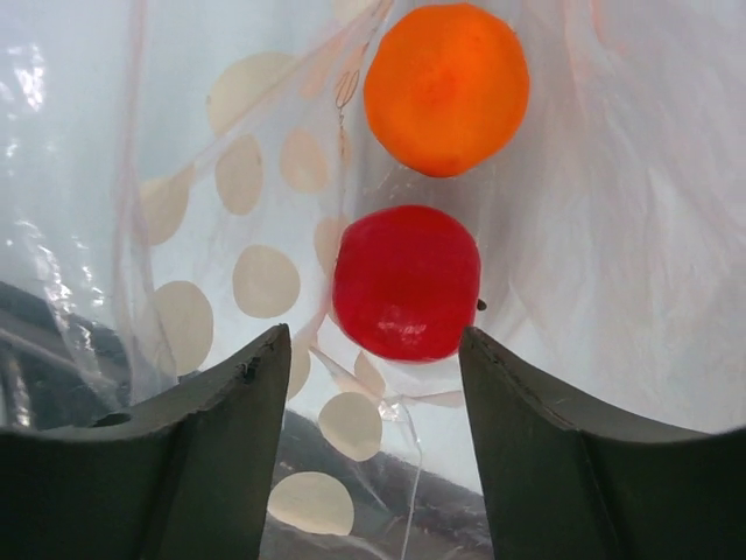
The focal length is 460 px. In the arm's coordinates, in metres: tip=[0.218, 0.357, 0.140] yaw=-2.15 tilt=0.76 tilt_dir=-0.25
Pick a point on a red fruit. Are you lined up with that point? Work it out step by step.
Red fruit: pixel (405, 292)
Going straight down, the gripper lands at: (412, 294)
Offset right in the picture ≈ -0.004 m
Offset up in the picture ≈ 0.000 m
Picture right, in the arm's axes = (cos(yaw), sin(yaw)) = (cos(-2.15), sin(-2.15)) = (-0.547, -0.837)
Picture up, in the arm's axes = (-sin(yaw), cos(yaw)) = (0.837, -0.547)
Move = offset right * picture right + offset up * picture up = -0.004 * (-0.547, -0.837) + 0.000 * (0.837, -0.547) = (0.002, 0.003) m
New position = tip + move = (0.218, 0.357) + (0.002, 0.003) = (0.220, 0.360) m
Length of the move = sqrt(0.002^2 + 0.003^2) = 0.004 m
Lined up (within 0.02 m)? 0.004 < 0.02, so yes
